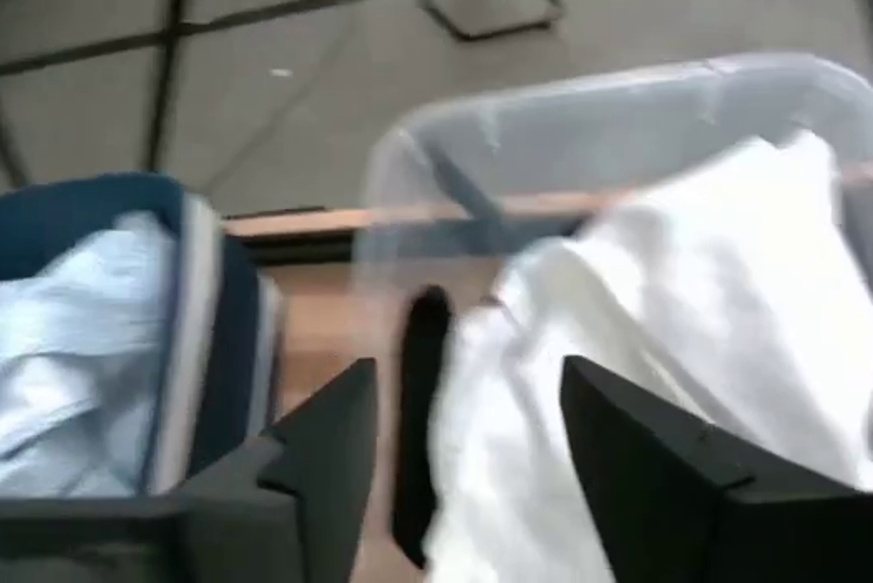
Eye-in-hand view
I need the offset from my fingertips to the white cloth seen at [20, 376] along my own left/right, up/down and forward/back axes. Answer in a sentence.

From the current fingertip position, the white cloth seen at [20, 376] is reached by moving 21.1 centimetres left, 7.9 centimetres down and 13.4 centimetres forward.

